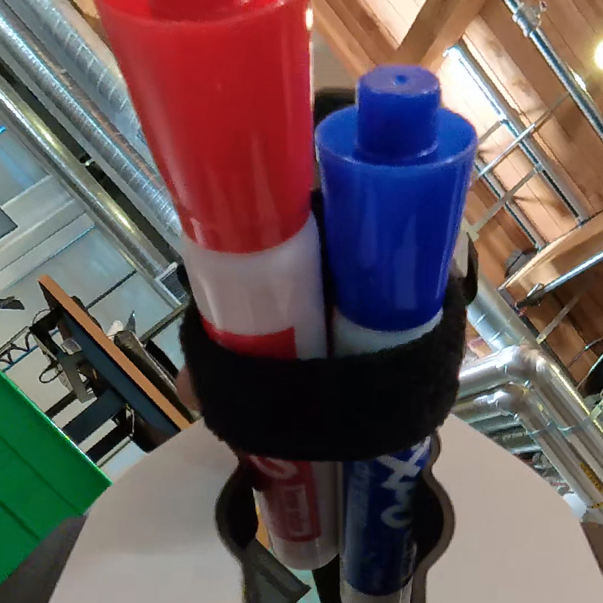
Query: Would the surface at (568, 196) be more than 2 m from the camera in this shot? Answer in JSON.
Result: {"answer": true}
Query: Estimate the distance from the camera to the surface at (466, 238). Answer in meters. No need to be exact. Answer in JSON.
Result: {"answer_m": 0.2}
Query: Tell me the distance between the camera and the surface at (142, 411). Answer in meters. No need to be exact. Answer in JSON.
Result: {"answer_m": 1.8}
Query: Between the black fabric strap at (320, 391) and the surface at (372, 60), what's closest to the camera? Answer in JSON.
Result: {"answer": "black fabric strap at (320, 391)"}
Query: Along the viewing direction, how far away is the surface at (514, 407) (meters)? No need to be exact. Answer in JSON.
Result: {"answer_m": 2.9}
